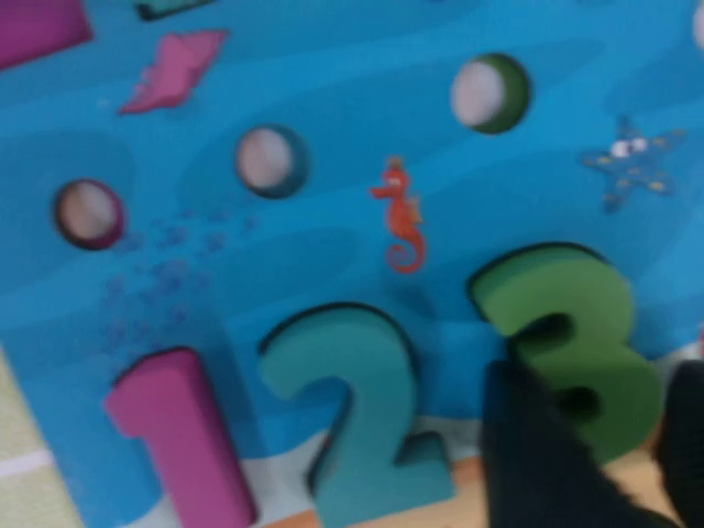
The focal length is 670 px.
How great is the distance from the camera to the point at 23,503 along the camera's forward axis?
0.461 feet

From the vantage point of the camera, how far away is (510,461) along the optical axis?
8.0 cm

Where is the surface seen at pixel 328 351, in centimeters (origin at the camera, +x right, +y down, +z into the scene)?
(-0.4, 1.3, 10.6)

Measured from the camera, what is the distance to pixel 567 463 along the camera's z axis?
7.8cm

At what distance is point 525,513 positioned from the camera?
67 millimetres

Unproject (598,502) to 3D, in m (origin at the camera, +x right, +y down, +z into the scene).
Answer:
(0.025, 0.024, 0.069)

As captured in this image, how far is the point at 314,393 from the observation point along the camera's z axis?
11.3 cm

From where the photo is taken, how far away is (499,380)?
0.106 metres

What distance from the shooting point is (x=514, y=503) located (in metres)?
0.069

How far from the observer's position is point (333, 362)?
10.7 cm

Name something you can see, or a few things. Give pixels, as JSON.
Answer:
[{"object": "board", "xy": [329, 99]}]
